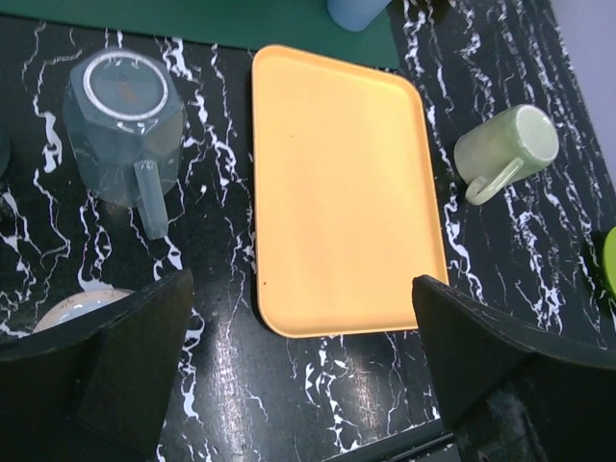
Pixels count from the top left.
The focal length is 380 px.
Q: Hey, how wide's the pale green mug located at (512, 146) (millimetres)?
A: 79
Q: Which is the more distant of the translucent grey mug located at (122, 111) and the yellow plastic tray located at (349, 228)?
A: yellow plastic tray
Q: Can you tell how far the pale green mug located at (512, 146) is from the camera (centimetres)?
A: 42.2
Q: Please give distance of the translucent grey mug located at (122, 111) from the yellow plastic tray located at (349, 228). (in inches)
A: 9.6
